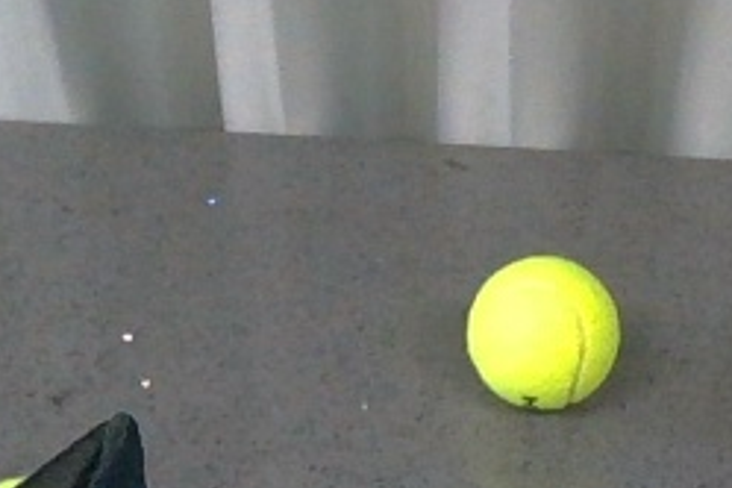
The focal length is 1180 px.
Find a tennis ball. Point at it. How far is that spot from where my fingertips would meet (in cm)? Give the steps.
Where the fingertips would meet: at (609, 470), depth ≈ 10.2 cm
Tennis ball: at (545, 321), depth ≈ 49.7 cm
Ahead = object depth - fingertip depth = 49.7 - 10.2 = 39.5 cm
Right of the fingertips ≈ 0.7 cm
Down from the fingertips ≈ 2.0 cm
Total distance = √(ahead² + right² + down²) = √(39.5² + 0.7² + 2.0²) = 39.6 cm
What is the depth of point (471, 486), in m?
0.488
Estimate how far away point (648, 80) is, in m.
0.736
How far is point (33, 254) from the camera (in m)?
0.618
